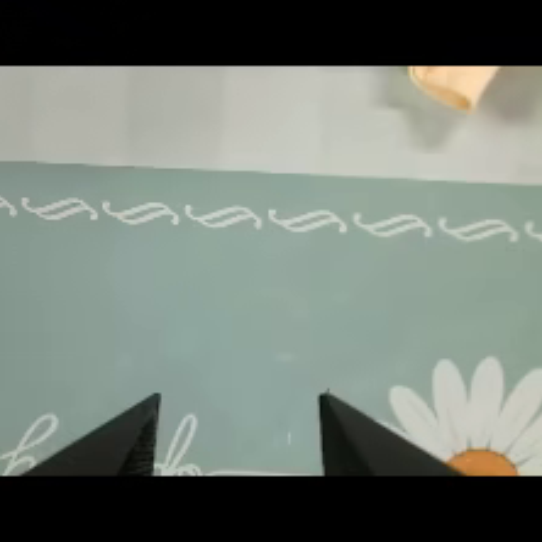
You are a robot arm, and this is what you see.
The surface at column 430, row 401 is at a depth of 25.9 cm.
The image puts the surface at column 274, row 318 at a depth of 25.2 cm.
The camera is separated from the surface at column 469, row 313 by 25.3 cm.
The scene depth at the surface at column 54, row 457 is 13.6 cm.
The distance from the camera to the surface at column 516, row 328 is 25.4 cm.
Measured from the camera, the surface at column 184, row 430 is 26.0 cm away.
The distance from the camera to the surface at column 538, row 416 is 26.1 cm.
